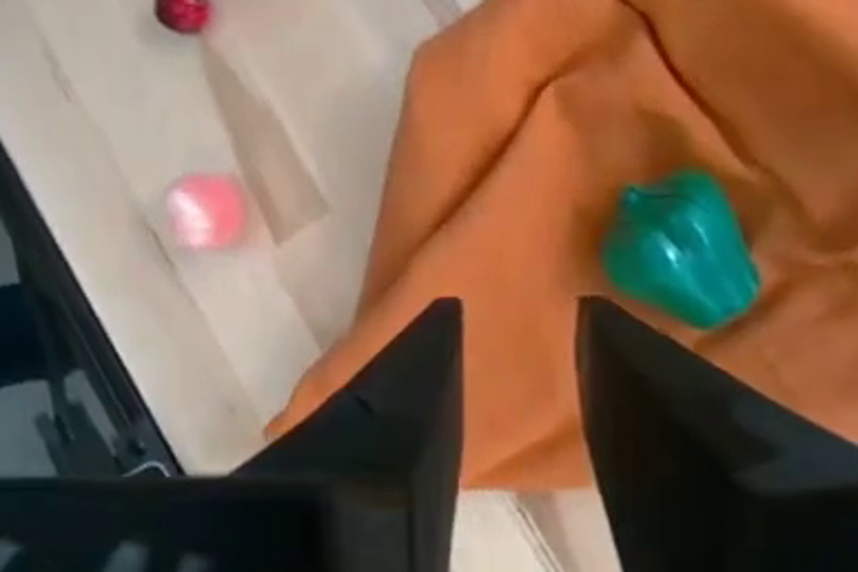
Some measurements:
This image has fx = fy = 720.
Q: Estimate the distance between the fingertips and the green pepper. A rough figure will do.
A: 14 centimeters
